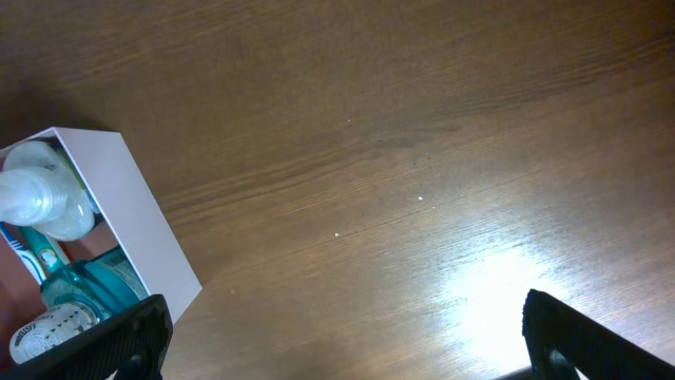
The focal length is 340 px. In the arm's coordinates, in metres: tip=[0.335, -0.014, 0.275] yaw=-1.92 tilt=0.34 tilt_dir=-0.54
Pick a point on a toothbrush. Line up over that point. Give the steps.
Toothbrush: pixel (26, 257)
Spot straight below the gripper: (318, 195)
Gap right in the picture: about -0.296 m
Gap up in the picture: about -0.060 m
Picture right, in the arm's axes = (cos(yaw), sin(yaw)) = (cos(-1.92), sin(-1.92)) = (-0.342, -0.940)
Picture up, in the arm's axes = (-sin(yaw), cos(yaw)) = (0.940, -0.342)
Move = gap right * picture right + gap up * picture up = -0.296 * (-0.342, -0.940) + (-0.060) * (0.940, -0.342) = (0.045, 0.299) m
New position = tip + move = (0.335, -0.014) + (0.045, 0.299) = (0.380, 0.285) m
Distance to move = sqrt(0.045^2 + 0.299^2) = 0.302 m
Lined up before the move (within 0.02 m)? 0.302 >= 0.02, so no
